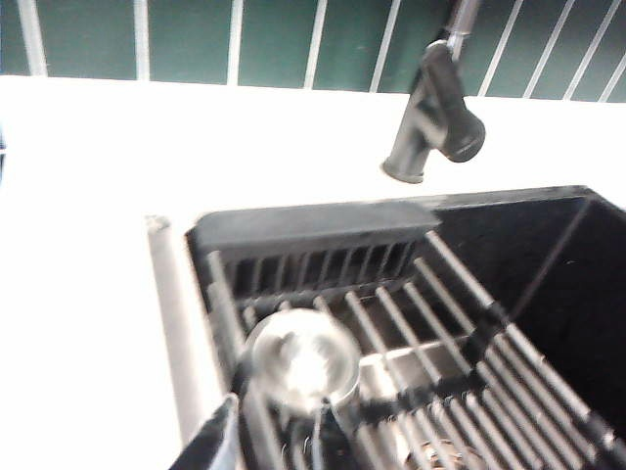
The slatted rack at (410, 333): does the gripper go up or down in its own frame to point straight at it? down
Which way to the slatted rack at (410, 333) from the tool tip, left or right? right
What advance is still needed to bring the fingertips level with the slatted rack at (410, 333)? 8.9 in
